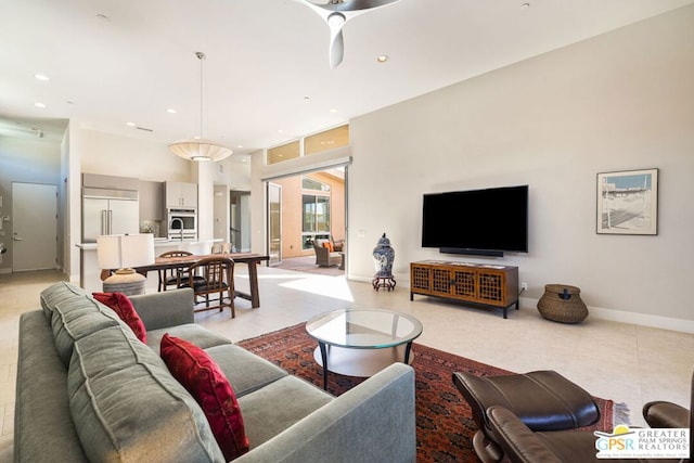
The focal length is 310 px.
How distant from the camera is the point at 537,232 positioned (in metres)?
4.14

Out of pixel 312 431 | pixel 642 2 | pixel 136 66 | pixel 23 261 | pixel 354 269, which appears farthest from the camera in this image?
pixel 23 261

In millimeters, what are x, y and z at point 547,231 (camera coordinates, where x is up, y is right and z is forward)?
(0, 2634, 4066)

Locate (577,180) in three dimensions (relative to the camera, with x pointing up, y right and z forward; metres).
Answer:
(0.63, 2.87, 3.84)

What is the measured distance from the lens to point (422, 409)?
195 cm

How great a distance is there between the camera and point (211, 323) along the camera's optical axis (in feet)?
12.1

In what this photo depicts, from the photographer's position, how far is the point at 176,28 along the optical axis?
345cm

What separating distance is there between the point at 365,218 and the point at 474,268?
8.44 feet

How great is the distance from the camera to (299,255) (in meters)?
12.1

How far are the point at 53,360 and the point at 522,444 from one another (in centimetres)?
153

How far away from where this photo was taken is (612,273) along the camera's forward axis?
3.65m

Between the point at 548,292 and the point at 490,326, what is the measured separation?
2.97ft

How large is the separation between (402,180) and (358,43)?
2450 millimetres

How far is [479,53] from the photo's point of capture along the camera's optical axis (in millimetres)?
4000

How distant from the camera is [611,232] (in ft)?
11.9

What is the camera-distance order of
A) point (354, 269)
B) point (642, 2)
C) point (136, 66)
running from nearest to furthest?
1. point (642, 2)
2. point (136, 66)
3. point (354, 269)

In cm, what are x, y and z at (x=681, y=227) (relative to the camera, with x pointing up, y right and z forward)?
(5, 354, 327)

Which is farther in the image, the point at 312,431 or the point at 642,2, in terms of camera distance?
the point at 642,2

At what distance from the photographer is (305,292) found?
533 centimetres

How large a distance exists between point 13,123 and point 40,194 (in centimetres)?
240

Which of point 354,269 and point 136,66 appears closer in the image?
point 136,66

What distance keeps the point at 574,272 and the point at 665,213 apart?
3.52 feet
